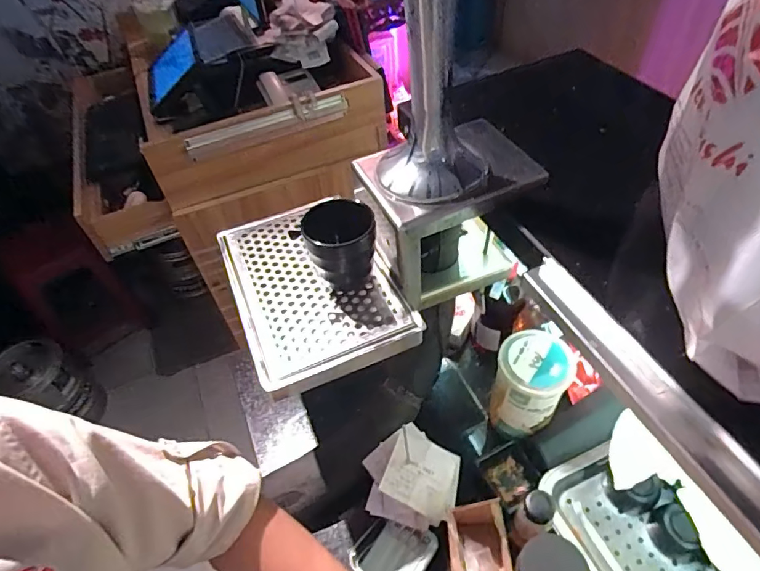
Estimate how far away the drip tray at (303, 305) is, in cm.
55.4
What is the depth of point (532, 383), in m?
0.59
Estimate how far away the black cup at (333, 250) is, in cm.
51.6
